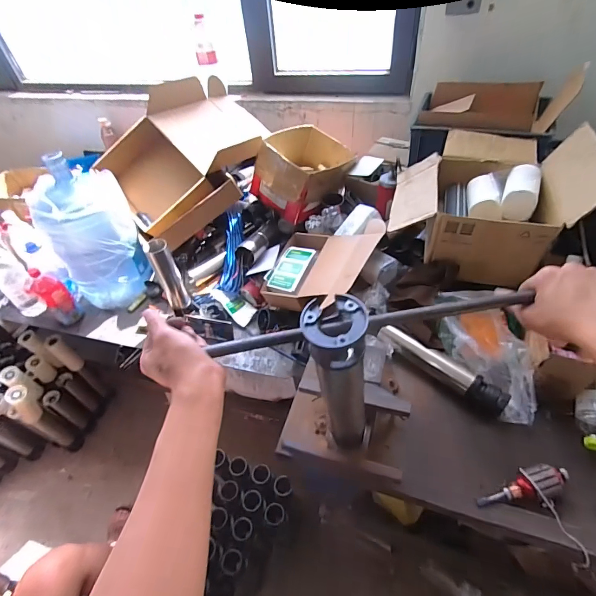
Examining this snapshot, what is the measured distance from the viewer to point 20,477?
153.6 centimetres

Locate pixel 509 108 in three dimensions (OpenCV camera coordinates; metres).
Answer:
(0.655, -0.584, 1.117)

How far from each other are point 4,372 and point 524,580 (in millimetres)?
1850

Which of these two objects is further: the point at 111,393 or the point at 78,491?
the point at 111,393

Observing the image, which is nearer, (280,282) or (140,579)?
(140,579)

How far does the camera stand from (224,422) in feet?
5.158

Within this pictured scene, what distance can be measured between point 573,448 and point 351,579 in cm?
87.8

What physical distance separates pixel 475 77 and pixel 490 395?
4.222 feet

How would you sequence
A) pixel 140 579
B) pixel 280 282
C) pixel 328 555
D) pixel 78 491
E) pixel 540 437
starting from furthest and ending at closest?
pixel 78 491 > pixel 328 555 > pixel 280 282 > pixel 540 437 > pixel 140 579

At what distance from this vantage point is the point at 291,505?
130.5cm

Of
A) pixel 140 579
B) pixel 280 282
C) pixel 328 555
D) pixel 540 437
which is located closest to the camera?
pixel 140 579

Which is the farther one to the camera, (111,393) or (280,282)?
(111,393)

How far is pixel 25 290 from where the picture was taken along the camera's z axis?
1.216 metres

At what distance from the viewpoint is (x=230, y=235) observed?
4.225 feet

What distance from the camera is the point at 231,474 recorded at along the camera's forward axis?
3.680ft

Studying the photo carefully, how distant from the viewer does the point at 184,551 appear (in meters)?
0.300

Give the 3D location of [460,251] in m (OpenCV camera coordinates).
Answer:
(0.422, -0.121, 0.939)

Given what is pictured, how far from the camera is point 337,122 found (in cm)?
160.6

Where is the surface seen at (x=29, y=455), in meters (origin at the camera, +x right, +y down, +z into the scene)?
(-1.184, 0.696, 1.600)

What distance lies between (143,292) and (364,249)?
817 millimetres

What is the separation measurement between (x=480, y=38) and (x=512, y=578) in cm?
183.0

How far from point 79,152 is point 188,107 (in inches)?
43.75

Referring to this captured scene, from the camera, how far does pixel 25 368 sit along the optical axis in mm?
1461
